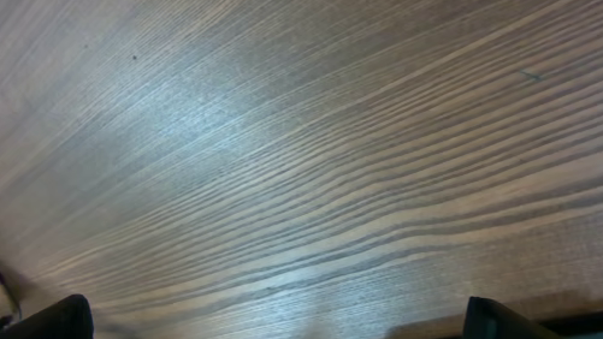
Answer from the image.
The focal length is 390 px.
In this image, which is closer: the spot at x=426, y=131 or the spot at x=275, y=278?
Answer: the spot at x=426, y=131
Which is the more distant of the spot at x=128, y=293 and the spot at x=480, y=16?
Answer: the spot at x=128, y=293
Could you estimate how far the spot at x=225, y=220 is from the camera? No need to be exact.
Answer: 16 inches
Camera-to-spot at x=289, y=135 range? No need to be exact.
Answer: 14 inches
how far the spot at x=289, y=135 from the spot at x=264, y=247
No need to be exact.
Answer: 5 inches
